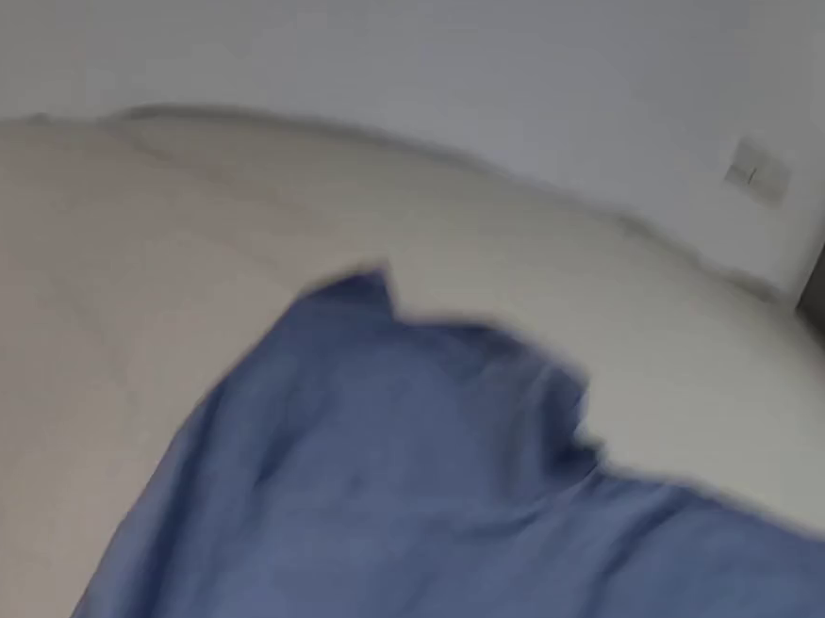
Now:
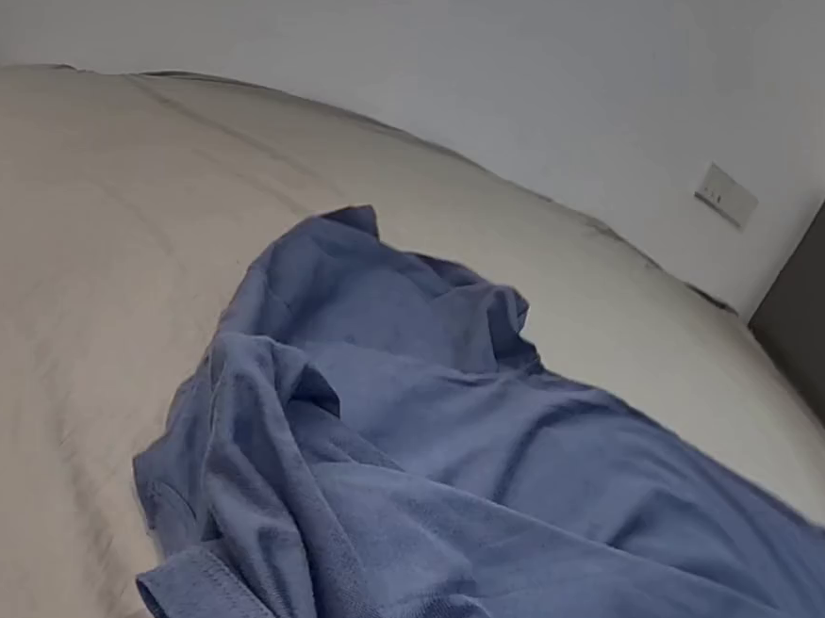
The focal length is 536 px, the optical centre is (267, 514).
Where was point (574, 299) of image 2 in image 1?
[625, 334]
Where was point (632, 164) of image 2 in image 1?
[658, 149]
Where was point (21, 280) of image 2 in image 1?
out of view
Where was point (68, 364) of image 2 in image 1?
out of view
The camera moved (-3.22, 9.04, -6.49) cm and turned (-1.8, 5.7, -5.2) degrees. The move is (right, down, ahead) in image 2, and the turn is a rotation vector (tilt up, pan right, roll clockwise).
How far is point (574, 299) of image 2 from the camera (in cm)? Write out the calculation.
Match in image 1: (625, 334)
Lens distortion: too large to triangulate
Depth ≈ 51.3 cm
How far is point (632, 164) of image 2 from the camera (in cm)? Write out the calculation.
Match in image 1: (658, 149)
Lens distortion: too large to triangulate
Depth ≈ 84.5 cm
